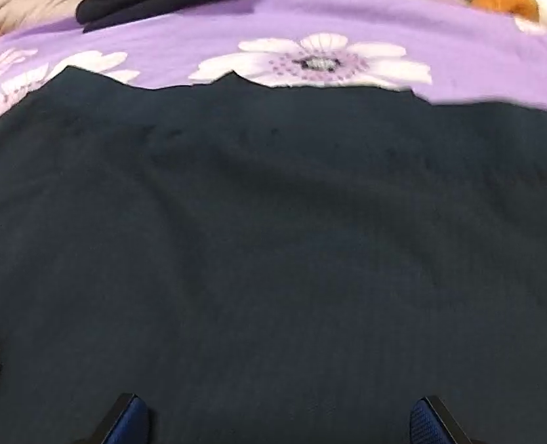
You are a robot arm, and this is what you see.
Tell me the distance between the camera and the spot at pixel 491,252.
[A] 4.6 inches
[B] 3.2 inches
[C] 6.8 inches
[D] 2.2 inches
[C]
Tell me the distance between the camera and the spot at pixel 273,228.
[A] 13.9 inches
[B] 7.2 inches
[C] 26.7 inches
[B]
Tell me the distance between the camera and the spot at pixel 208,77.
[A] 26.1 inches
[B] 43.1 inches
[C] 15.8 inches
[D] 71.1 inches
[C]
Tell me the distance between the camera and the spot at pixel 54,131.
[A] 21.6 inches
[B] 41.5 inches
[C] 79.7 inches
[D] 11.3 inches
[D]
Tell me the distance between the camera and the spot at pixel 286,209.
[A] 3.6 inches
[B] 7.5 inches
[B]
